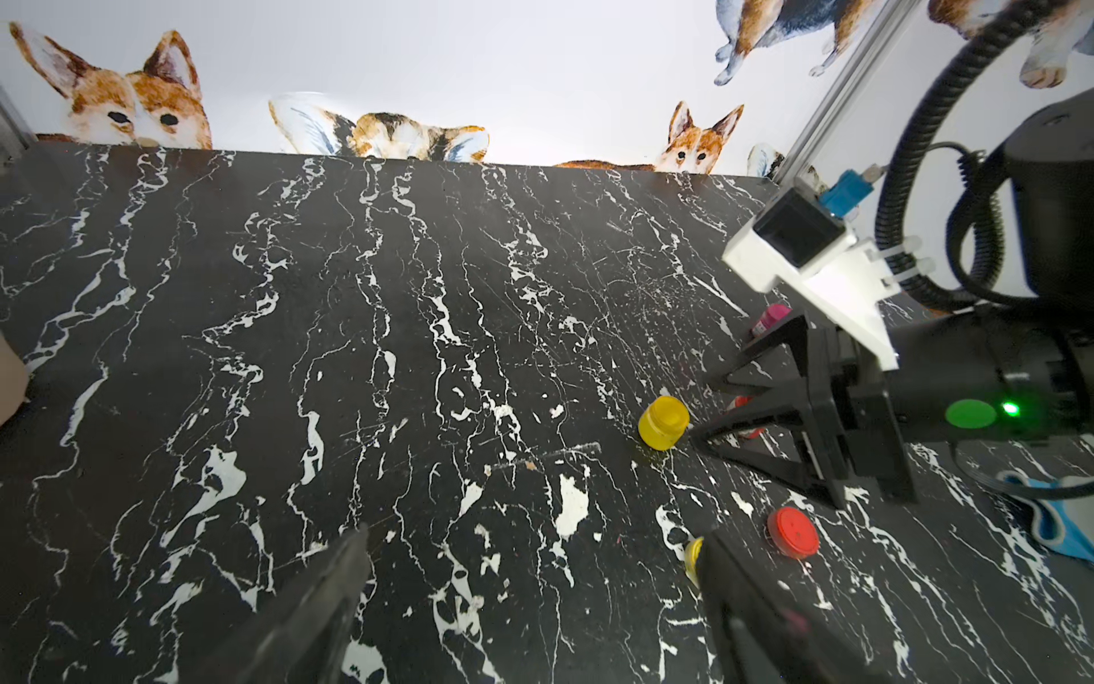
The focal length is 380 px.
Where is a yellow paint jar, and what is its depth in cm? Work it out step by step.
Pixel: (665, 422)
Endpoints: (648, 445), (679, 401)
Span in the image = sqrt((679 - 648)^2 + (445 - 401)^2) = 54 px
Real span ≈ 4.3 cm
Distance = focal length * real span / span in the image = 380 * 4.3 / 54 = 30.3 cm
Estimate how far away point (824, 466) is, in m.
0.187
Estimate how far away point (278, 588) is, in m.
0.218
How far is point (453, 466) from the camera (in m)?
0.280
